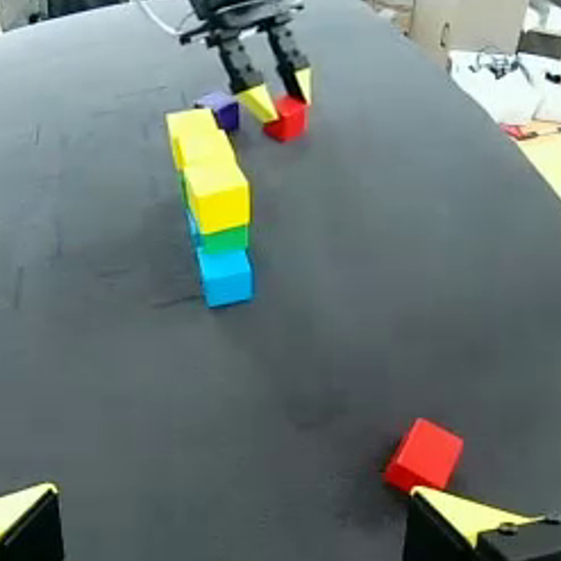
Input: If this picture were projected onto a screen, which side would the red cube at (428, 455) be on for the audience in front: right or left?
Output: right
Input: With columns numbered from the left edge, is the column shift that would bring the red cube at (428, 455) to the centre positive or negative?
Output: negative
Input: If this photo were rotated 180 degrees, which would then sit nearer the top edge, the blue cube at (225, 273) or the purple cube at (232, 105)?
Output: the blue cube
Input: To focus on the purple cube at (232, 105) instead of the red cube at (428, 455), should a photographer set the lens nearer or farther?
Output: farther
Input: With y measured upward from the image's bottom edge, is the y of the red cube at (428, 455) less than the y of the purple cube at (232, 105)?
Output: yes
